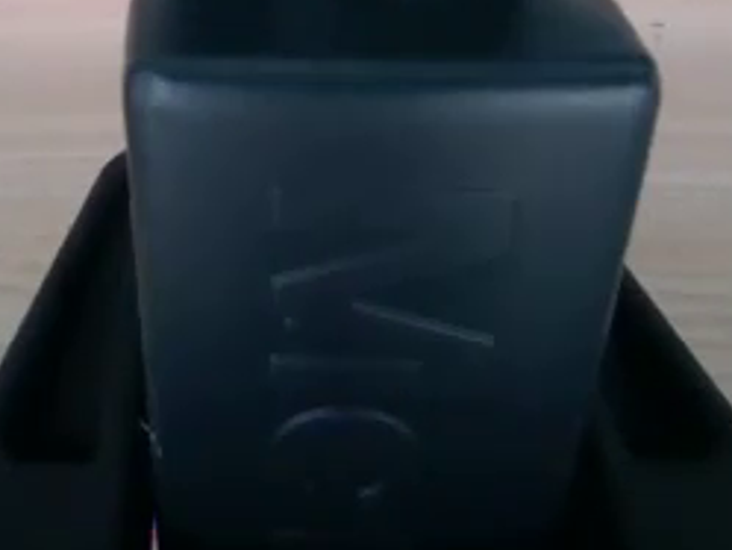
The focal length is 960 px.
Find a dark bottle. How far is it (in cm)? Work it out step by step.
Pixel: (392, 92)
Opposite edges: (130, 166), (645, 166)
Span in pixels = 645 - 130 = 515 px
Physical span ≈ 3.5 cm
Depth = focal length · physical span / span in pixels = 960 · 3.5 / 515 = 6.5 cm
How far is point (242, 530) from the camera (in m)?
0.081
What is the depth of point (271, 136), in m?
0.064
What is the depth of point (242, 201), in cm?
6.7
